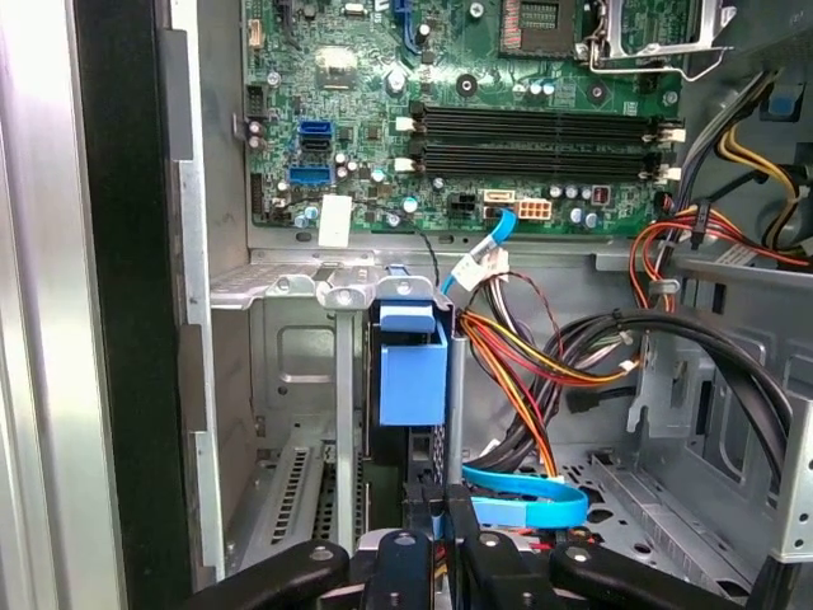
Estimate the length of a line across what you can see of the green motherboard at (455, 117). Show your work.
Real size: about 24.1 cm
Edges: (247, 117), (675, 117)
Size in the image = 675 - 247 = 428 px
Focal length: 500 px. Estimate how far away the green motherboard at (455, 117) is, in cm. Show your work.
Depth = focal length * real size / size in the image = 500 * 24.1 / 428 = 28.2 cm
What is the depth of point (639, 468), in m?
0.329
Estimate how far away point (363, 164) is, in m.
0.280
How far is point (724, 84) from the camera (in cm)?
29.5
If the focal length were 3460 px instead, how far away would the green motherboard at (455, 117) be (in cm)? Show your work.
Depth = focal length * real size / size in the image = 3460 * 24.1 / 428 = 194.8 cm
